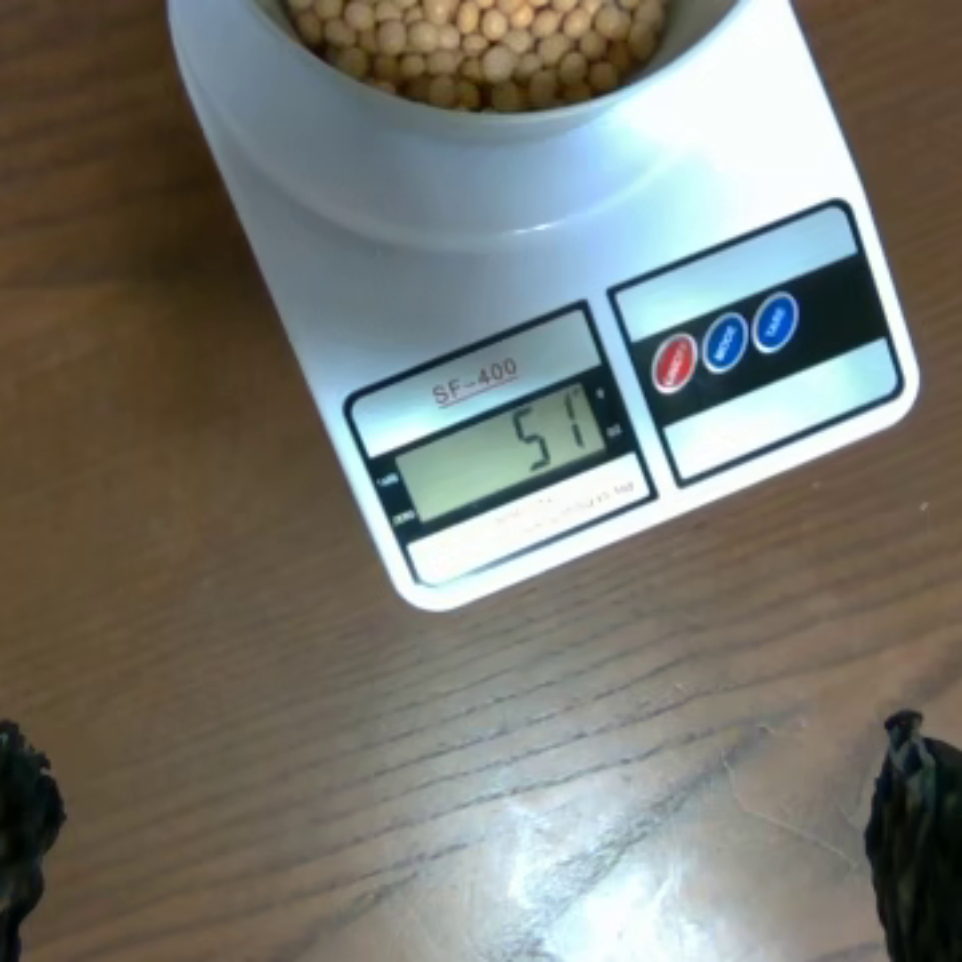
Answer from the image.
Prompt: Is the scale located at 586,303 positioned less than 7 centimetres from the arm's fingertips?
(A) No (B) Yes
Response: A

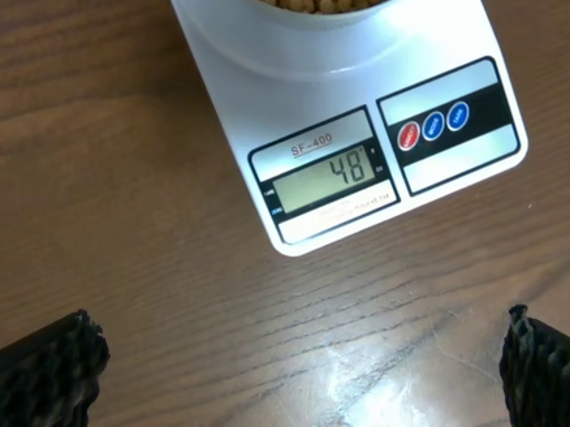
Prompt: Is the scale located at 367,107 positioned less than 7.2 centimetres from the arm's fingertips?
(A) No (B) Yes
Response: A

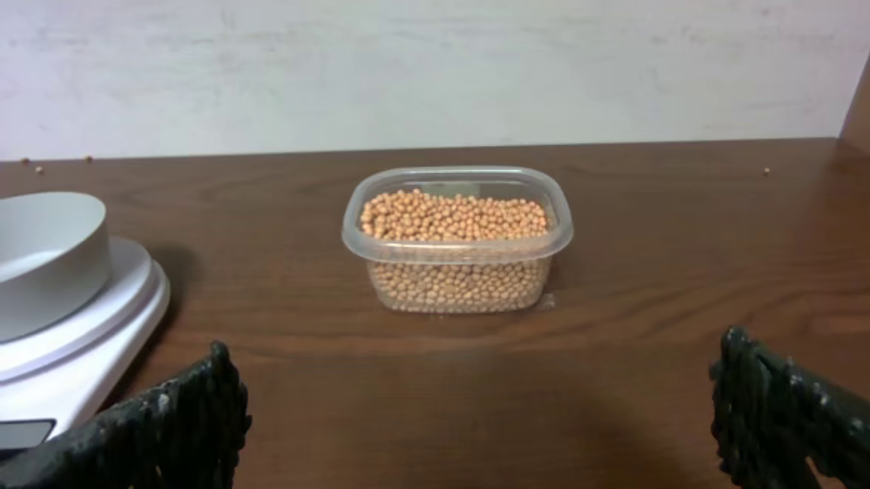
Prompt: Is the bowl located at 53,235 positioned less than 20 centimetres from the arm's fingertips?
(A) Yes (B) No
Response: B

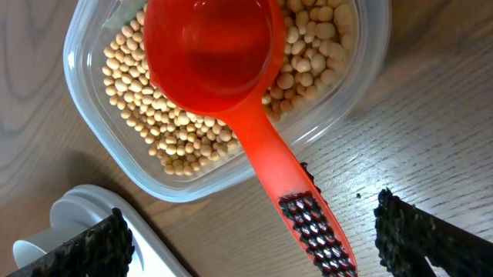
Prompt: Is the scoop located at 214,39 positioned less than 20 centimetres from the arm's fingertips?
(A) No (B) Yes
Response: B

